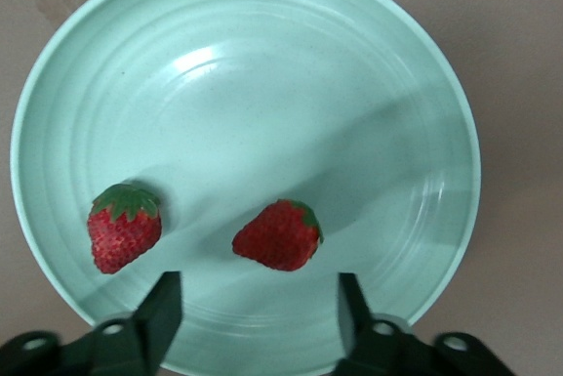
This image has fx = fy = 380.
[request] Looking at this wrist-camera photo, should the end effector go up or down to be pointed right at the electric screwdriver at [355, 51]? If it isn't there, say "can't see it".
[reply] can't see it
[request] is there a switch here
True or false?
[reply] false
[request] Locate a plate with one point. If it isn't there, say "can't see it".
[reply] [261, 73]
